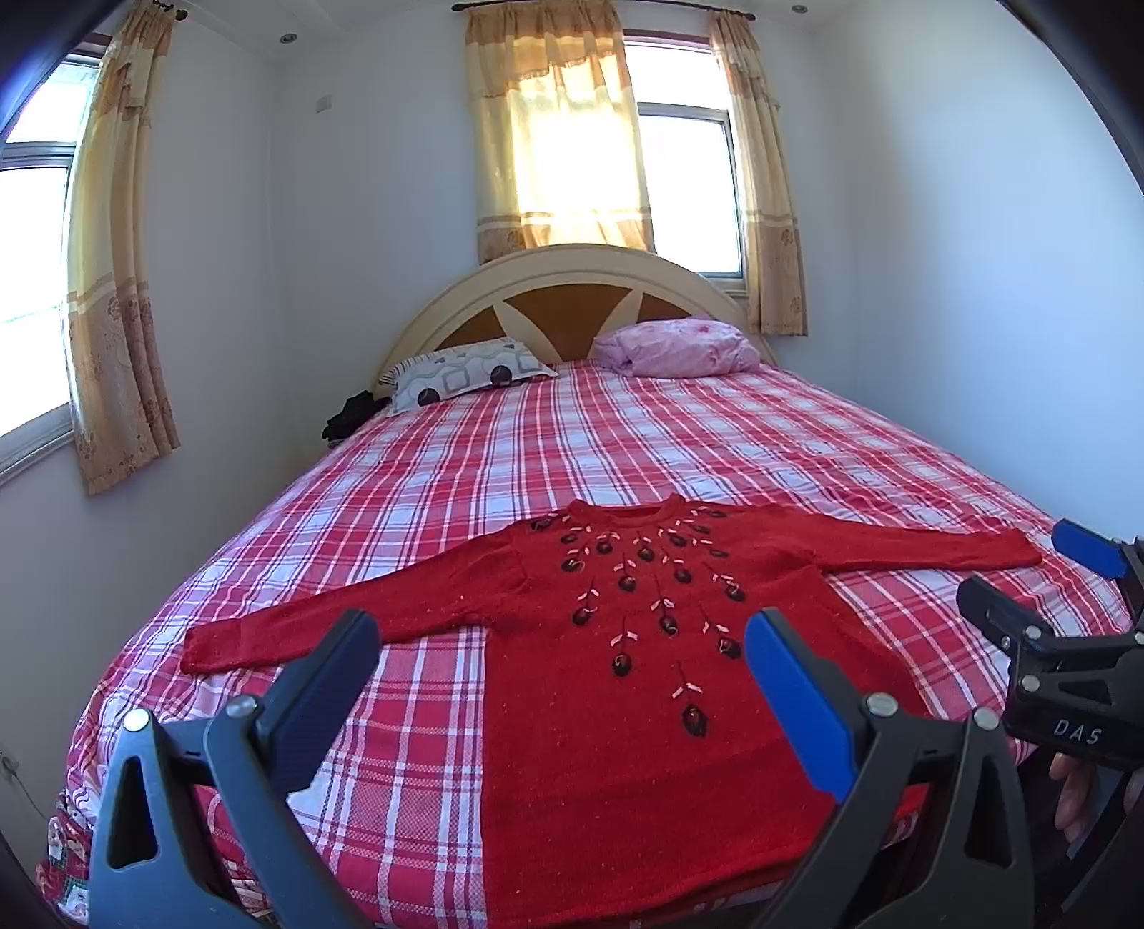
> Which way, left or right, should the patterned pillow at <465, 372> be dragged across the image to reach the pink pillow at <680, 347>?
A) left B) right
B
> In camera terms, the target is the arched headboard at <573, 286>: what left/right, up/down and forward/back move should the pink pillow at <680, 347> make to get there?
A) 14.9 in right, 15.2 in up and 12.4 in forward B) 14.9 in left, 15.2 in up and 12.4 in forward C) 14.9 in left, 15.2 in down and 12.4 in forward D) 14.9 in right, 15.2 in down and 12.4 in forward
B
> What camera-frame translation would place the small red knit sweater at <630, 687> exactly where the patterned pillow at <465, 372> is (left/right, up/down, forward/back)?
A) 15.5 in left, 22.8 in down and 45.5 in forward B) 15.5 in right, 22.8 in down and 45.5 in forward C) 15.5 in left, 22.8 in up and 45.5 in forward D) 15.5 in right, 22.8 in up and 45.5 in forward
C
